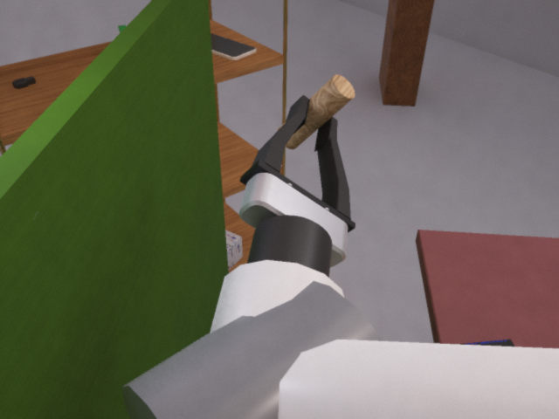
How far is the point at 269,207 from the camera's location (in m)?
0.333

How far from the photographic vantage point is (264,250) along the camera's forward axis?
31.5 centimetres

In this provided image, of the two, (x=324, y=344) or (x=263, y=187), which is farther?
(x=263, y=187)

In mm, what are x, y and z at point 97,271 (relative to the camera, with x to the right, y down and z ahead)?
(-134, 45, 382)

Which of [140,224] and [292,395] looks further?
[140,224]

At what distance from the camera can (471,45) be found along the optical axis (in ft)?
11.664

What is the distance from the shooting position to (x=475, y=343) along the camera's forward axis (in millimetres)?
662

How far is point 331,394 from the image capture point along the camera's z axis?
21.7 cm

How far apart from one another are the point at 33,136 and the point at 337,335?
0.211 metres

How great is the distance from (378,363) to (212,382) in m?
0.073

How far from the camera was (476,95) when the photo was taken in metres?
2.952

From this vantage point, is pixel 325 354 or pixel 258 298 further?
pixel 258 298

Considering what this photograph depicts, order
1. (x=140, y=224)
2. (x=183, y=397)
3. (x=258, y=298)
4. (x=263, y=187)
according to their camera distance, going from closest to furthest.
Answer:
(x=183, y=397) → (x=258, y=298) → (x=263, y=187) → (x=140, y=224)

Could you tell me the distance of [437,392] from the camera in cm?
19.6

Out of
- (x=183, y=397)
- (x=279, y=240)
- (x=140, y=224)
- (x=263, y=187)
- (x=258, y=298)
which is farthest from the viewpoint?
(x=140, y=224)

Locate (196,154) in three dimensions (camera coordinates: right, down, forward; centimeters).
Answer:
(-10.8, -7.3, 67.8)

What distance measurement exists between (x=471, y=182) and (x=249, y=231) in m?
1.202

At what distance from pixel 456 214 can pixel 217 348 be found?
1.983 m

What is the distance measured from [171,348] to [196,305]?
0.128 m

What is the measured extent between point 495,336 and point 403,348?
545 mm

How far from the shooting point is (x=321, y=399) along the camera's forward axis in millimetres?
218

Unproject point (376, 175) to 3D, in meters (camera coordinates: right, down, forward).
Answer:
(0.433, -0.154, 2.306)

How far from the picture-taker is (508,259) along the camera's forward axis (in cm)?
82.3
